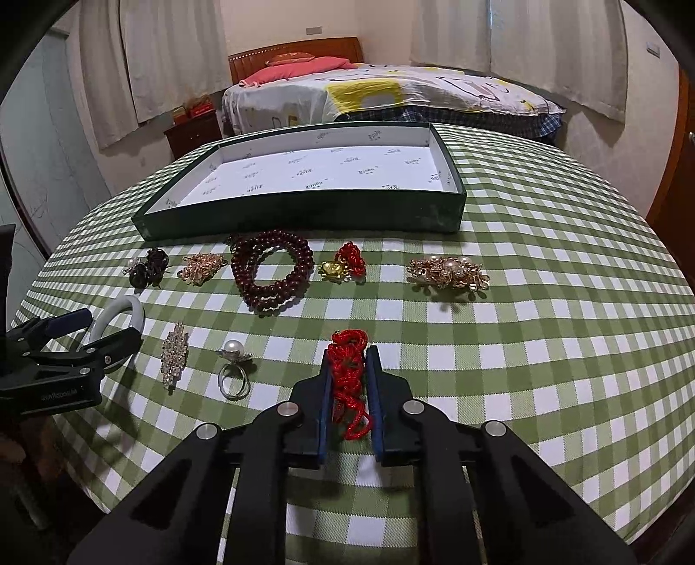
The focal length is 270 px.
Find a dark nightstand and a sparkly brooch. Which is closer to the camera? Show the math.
Dark nightstand: pixel (201, 130), depth ≈ 161.5 cm
Sparkly brooch: pixel (440, 271), depth ≈ 14.4 cm
Comparison: 14.4 < 161.5
Closer to the camera: sparkly brooch
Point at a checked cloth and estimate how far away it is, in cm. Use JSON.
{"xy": [565, 300], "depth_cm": 13.5}
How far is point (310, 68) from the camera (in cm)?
155.3
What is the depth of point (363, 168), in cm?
27.2
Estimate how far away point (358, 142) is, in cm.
32.6
